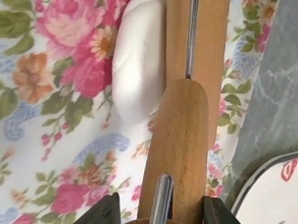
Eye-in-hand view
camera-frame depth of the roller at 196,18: 0.205 metres
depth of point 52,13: 0.197 metres
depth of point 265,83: 0.353 metres
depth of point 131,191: 0.296 metres
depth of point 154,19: 0.228 metres
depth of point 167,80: 0.232 metres
